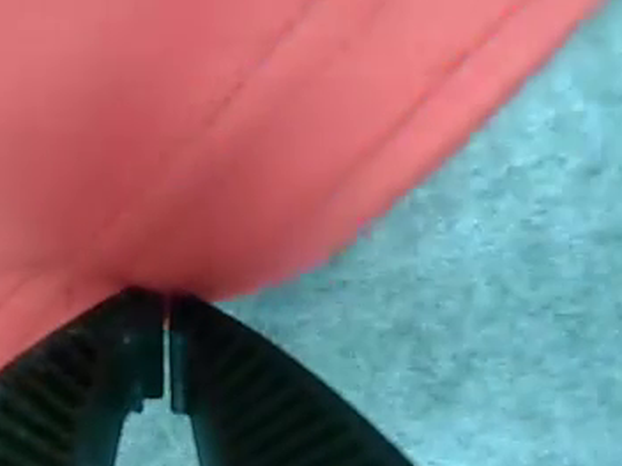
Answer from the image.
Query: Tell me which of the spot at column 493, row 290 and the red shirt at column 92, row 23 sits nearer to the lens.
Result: That's the red shirt at column 92, row 23.
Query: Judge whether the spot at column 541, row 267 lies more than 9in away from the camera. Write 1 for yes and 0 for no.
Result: 0
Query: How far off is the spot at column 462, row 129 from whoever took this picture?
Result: I'd estimate 12.8cm.
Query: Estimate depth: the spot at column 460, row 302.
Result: It's 14.7cm away.
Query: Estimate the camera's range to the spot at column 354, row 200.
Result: Somewhere near 13.3cm.
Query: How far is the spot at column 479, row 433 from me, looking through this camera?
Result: About 16.2cm.
